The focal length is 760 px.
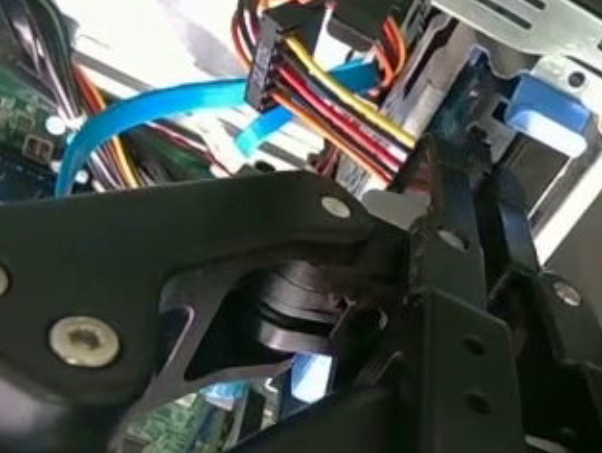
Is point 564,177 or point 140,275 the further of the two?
point 564,177

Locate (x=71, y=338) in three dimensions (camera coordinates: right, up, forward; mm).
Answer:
(-21, -10, 73)

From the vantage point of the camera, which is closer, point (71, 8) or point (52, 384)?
point (52, 384)

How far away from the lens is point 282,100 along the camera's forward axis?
0.16 m

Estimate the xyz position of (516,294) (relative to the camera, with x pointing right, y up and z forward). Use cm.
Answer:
(3.6, -1.1, 12.3)

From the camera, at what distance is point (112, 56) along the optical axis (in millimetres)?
327

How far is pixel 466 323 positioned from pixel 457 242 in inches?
1.14

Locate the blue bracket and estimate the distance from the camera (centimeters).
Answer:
[547,112], 14.2 centimeters

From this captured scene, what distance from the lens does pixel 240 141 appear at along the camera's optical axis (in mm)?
260

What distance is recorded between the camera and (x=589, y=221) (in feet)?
0.91

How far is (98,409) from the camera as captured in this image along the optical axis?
0.227 ft

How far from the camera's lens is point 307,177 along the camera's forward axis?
115 millimetres

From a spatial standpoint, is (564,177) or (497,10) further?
(564,177)

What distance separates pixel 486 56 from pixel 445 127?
0.02m

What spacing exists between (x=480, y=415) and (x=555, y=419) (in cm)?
2.9

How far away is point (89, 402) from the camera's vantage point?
0.225 ft

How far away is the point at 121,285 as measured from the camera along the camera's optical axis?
0.08m

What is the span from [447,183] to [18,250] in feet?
0.25
